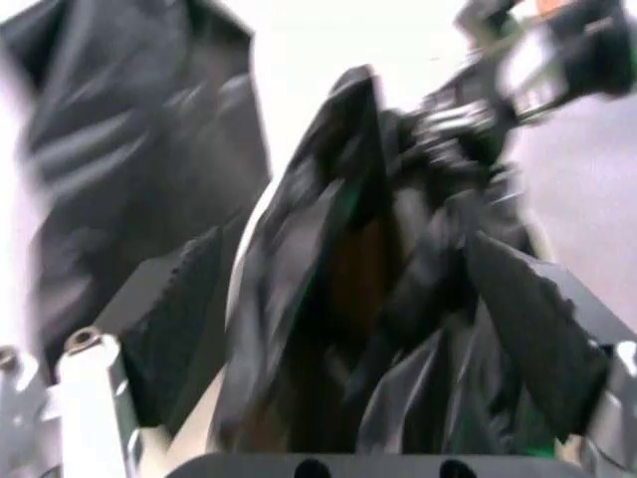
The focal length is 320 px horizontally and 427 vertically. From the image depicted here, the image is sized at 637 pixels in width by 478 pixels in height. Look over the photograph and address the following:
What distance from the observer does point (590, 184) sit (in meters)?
0.497

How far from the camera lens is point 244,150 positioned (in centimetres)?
43.1

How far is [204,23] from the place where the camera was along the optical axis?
0.375 meters

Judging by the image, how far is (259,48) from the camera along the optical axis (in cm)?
46.3

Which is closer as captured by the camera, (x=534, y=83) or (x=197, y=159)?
(x=534, y=83)

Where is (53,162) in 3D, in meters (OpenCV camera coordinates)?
(-0.213, -0.047, 0.259)

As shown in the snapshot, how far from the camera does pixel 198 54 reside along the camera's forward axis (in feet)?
1.200

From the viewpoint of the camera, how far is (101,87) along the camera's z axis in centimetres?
28.2

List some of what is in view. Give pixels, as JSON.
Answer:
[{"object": "gathered bag", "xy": [347, 299]}]

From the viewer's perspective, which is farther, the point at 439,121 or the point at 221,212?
the point at 221,212

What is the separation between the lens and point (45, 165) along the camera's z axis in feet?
0.839

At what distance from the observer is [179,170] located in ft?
1.112

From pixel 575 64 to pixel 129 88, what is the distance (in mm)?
355

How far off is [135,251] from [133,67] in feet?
0.425

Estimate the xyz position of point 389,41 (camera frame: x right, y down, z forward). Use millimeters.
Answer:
(176, -359, 774)

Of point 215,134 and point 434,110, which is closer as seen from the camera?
point 434,110

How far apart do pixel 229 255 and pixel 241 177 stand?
3.10 inches

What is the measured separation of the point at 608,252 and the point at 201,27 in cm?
64.4
